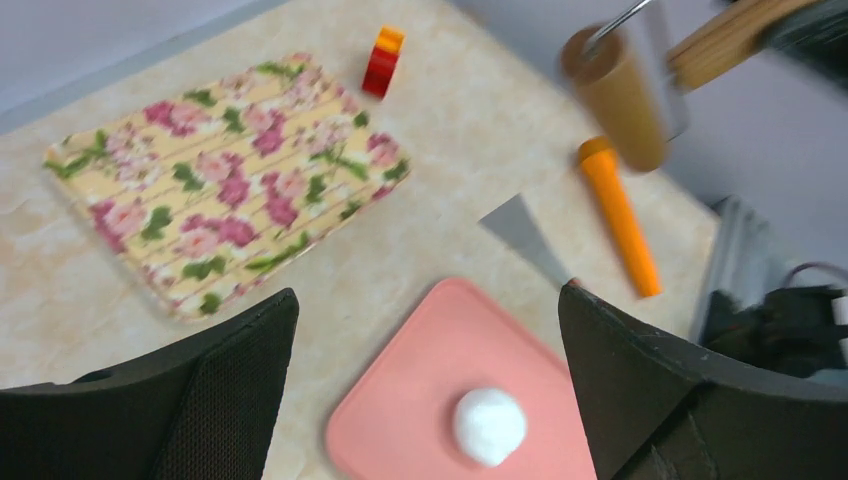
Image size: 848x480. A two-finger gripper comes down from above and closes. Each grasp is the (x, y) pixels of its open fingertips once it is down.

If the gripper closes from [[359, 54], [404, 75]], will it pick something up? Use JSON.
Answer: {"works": true}

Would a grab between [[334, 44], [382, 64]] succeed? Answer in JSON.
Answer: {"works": false, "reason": "finger_hits_object"}

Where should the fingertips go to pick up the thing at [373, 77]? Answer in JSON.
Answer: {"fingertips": [[362, 57], [401, 72]]}

